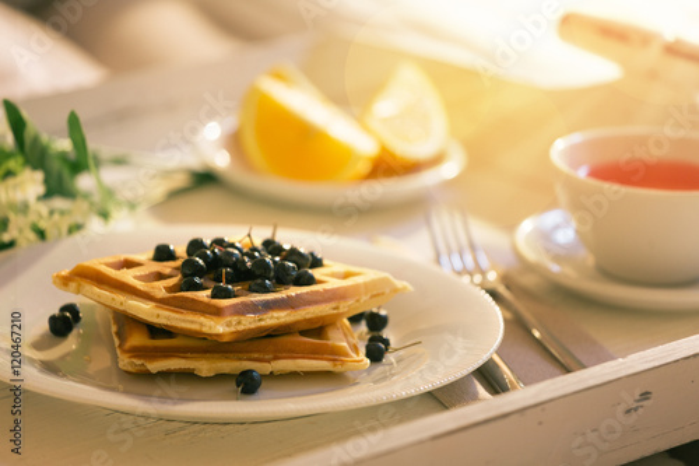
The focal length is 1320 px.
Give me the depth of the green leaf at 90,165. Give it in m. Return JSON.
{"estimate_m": 0.679}

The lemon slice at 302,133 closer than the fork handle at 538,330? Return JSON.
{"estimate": false}

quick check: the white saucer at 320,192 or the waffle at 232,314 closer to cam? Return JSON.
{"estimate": "waffle"}

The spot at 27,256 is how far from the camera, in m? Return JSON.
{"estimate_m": 0.601}

